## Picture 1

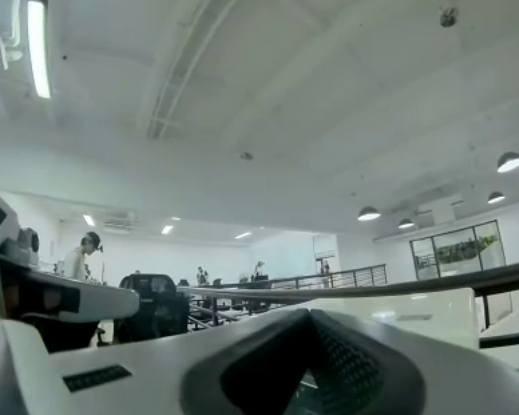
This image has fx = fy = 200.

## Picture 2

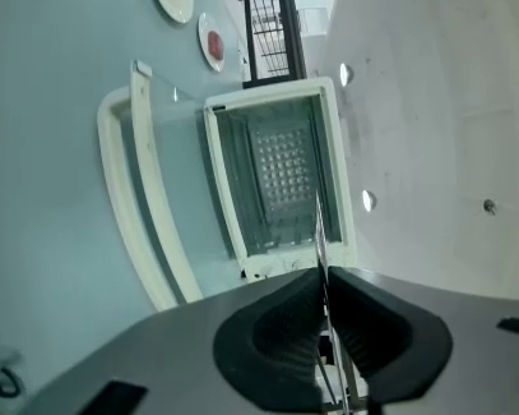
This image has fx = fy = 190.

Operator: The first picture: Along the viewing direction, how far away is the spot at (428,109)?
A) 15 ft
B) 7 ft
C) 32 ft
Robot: B) 7 ft
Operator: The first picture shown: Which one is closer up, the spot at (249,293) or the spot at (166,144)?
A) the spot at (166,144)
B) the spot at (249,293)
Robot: B) the spot at (249,293)
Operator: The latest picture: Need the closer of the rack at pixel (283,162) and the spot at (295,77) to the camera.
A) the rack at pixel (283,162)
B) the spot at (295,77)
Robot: A) the rack at pixel (283,162)
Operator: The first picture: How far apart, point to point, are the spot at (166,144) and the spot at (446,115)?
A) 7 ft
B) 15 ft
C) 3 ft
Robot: B) 15 ft
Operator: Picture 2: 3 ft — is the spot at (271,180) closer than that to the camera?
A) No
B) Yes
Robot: B) Yes
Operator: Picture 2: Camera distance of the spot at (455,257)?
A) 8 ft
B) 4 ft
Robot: A) 8 ft
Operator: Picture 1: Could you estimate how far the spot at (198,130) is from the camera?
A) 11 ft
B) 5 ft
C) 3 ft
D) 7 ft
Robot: A) 11 ft
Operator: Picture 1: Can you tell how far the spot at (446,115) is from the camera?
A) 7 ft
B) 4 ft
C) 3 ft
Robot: A) 7 ft
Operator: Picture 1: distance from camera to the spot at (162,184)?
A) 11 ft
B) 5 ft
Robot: A) 11 ft
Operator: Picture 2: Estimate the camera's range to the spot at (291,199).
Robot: 2 ft
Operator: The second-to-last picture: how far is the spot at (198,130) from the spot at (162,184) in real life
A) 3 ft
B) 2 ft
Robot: A) 3 ft
